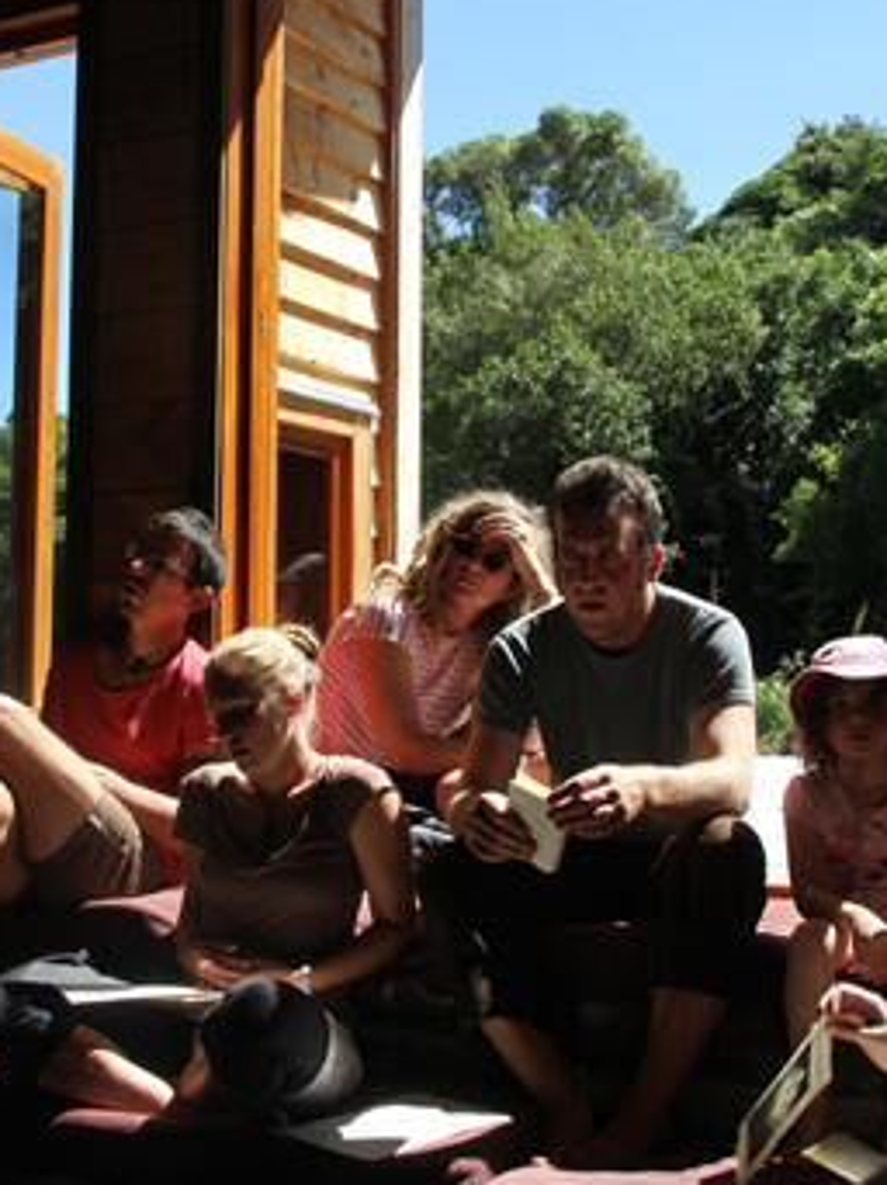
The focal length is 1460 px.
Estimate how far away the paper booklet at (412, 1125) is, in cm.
235.7
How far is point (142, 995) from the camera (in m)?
2.572
